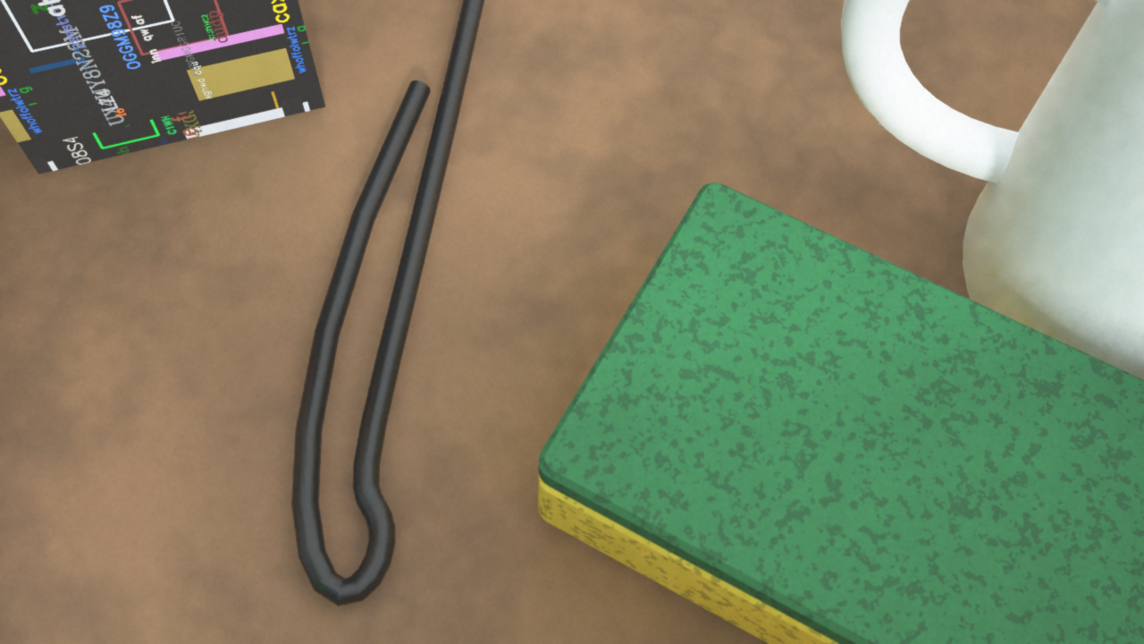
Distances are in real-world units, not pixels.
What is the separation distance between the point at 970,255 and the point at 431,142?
10.6 cm

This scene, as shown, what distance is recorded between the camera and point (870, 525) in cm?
17.4

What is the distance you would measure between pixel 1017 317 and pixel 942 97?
5.9 cm

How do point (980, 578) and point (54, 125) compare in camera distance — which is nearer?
point (980, 578)

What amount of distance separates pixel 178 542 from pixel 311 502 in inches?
0.93

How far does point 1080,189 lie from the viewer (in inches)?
7.03

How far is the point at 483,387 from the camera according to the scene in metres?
0.210

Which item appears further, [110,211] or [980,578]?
[110,211]

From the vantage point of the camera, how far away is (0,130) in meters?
0.233

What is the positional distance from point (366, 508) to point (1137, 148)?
0.429ft

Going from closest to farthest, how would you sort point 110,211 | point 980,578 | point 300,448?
point 980,578
point 300,448
point 110,211

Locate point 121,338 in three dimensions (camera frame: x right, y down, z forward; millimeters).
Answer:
(-82, 3, 213)

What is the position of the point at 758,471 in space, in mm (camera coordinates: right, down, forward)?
(28, 23, 177)

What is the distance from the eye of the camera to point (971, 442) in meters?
0.180

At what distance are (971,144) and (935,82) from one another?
41mm

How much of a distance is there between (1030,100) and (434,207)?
12.7 cm

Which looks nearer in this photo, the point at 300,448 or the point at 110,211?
the point at 300,448

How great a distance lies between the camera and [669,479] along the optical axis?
0.176 m

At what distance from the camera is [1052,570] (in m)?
0.171

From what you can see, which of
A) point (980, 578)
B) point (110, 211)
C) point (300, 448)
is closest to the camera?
point (980, 578)

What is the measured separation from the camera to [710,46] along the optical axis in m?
0.248

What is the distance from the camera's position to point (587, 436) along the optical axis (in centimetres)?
17.9

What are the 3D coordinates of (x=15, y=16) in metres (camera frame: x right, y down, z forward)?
(-0.092, -0.051, 0.193)
